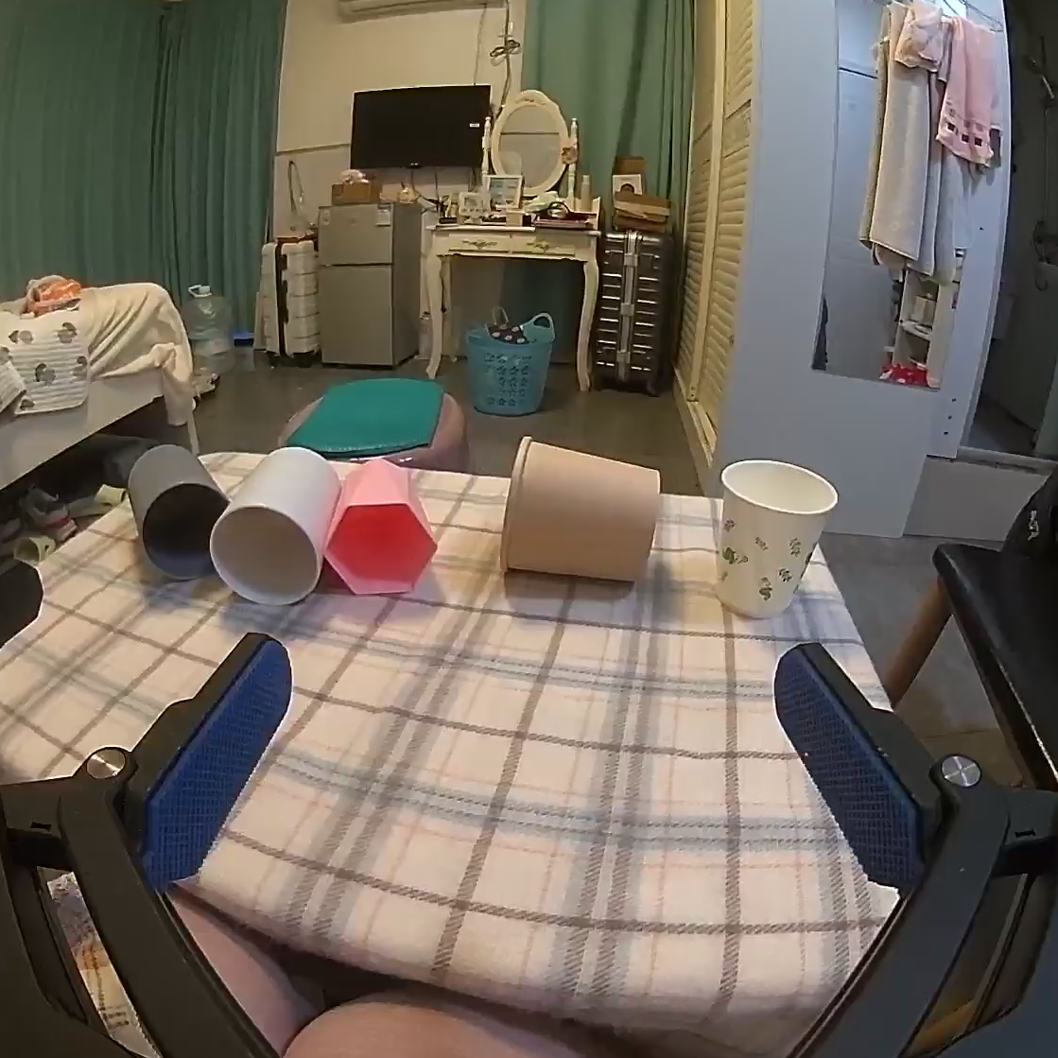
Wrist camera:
10 cm of clearance, enough for the brown paper cup at column 581, row 513?
Answer: Yes.
Find the depth of the white cup at column 780, row 539. Roughly is fine. Tell me briefly.
Answer: About 31 cm from the camera.
